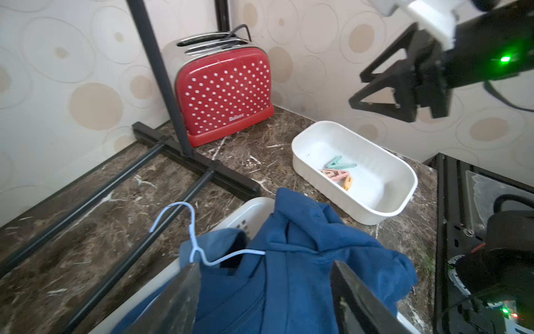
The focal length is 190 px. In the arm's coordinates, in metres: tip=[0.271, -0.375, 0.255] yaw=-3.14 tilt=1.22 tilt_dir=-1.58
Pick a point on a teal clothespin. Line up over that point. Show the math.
Teal clothespin: pixel (332, 165)
Spot straight below the gripper: (262, 309)
Gap right in the picture ≈ 0.171 m
Gap up in the picture ≈ 0.289 m
Picture right, in the arm's axes = (cos(yaw), sin(yaw)) = (cos(-3.14), sin(-3.14)) = (-1.000, -0.002)
Picture up, in the arm's axes = (-sin(yaw), cos(yaw)) = (0.002, -1.000)
Move = gap right × picture right + gap up × picture up = 0.171 × (-1.000, -0.002) + 0.289 × (0.002, -1.000) = (-0.170, -0.289) m
Target = tip + move = (0.271, -0.375) + (-0.170, -0.289) = (0.101, -0.664) m
Length of the move = √((-0.170)² + (-0.289)²) = 0.335 m
Lined up before the move (within 0.02 m)? 0.335 ≥ 0.02, so no
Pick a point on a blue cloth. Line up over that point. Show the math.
Blue cloth: pixel (269, 296)
Spot straight below the gripper: (262, 309)
Gap right in the picture ≈ 0.007 m
Gap up in the picture ≈ 0.010 m
Picture right, in the arm's axes = (cos(yaw), sin(yaw)) = (cos(-3.14), sin(-3.14)) = (-1.000, -0.002)
Picture up, in the arm's axes = (-sin(yaw), cos(yaw)) = (0.002, -1.000)
Move = gap right × picture right + gap up × picture up = 0.007 × (-1.000, -0.002) + 0.010 × (0.002, -1.000) = (-0.007, -0.010) m
Target = tip + move = (0.271, -0.375) + (-0.007, -0.010) = (0.264, -0.385) m
Length of the move = √((-0.007)² + (-0.010)²) = 0.012 m
Lined up before the move (within 0.02 m)? 0.012 < 0.02, so yes
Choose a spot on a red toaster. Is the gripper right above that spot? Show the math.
Red toaster: pixel (217, 67)
Spot straight below the gripper: (262, 309)
Gap right in the picture ≈ -0.100 m
Gap up in the picture ≈ 0.392 m
Picture right, in the arm's axes = (cos(yaw), sin(yaw)) = (cos(-3.14), sin(-3.14)) = (-1.000, -0.002)
Picture up, in the arm's axes = (-sin(yaw), cos(yaw)) = (0.002, -1.000)
Move = gap right × picture right + gap up × picture up = -0.100 × (-1.000, -0.002) + 0.392 × (0.002, -1.000) = (0.101, -0.392) m
Target = tip + move = (0.271, -0.375) + (0.101, -0.392) = (0.372, -0.767) m
Length of the move = √(0.101² + (-0.392)²) = 0.405 m
Lined up (within 0.02 m)? 0.405 ≥ 0.02, so no
